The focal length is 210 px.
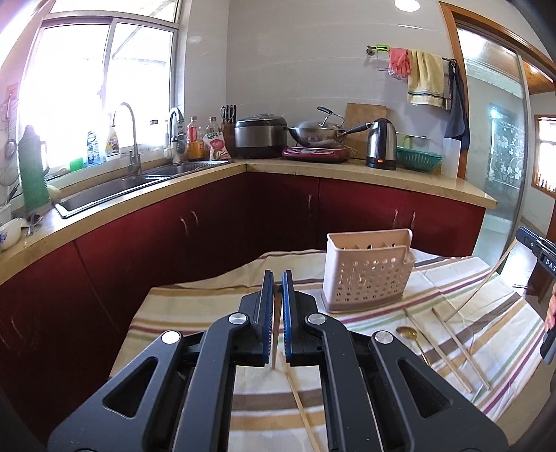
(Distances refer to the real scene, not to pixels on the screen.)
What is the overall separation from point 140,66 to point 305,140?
118.8 centimetres

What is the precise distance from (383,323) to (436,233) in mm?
586

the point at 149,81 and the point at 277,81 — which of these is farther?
the point at 277,81

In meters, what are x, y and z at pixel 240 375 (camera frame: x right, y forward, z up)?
(-0.058, 0.264, -0.230)

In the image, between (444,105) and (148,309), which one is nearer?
(148,309)

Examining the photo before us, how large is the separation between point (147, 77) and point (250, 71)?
0.787m

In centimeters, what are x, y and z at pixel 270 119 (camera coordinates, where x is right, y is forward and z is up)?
(-3.9, 102.3, 54.4)

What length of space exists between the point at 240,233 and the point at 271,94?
1.050 meters

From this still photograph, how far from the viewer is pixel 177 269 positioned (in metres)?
0.688

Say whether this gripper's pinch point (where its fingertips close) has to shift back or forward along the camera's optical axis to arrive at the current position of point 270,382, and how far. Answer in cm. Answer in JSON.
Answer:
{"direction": "forward", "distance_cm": 12.3}

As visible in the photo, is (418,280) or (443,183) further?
(443,183)

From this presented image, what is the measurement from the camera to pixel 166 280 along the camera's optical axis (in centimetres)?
64.3

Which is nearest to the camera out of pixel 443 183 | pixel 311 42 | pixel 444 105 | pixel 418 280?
pixel 418 280

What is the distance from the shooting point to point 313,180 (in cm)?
86.5

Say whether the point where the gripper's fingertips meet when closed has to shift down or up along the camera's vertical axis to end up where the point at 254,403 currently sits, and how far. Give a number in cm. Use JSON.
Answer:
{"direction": "down", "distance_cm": 21.4}

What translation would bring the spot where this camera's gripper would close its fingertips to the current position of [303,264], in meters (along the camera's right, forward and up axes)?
(0.068, 0.441, -0.074)

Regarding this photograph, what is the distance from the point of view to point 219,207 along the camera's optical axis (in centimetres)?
85.9

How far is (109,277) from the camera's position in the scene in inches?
17.63

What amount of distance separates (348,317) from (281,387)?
0.628 ft

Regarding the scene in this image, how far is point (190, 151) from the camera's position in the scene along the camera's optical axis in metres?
1.141

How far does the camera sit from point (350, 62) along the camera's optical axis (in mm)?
1029

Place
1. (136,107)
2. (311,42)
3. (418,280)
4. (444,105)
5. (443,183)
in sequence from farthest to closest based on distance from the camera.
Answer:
(311,42)
(136,107)
(444,105)
(443,183)
(418,280)

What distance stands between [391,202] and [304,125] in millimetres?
553

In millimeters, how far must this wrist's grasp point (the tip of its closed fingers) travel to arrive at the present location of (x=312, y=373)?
242

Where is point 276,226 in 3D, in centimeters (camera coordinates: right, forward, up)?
(-1.0, 103.1, -0.9)

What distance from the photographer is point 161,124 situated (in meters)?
1.120

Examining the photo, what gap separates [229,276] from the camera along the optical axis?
21.71 inches
